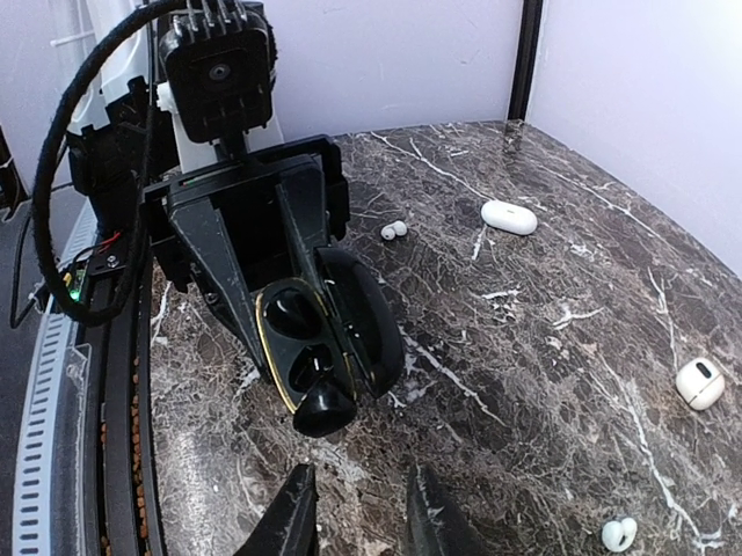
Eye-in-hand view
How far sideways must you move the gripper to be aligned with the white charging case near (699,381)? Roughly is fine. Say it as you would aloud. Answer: Twenty-nine centimetres right
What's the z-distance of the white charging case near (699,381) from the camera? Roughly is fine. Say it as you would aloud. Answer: Twenty-four centimetres
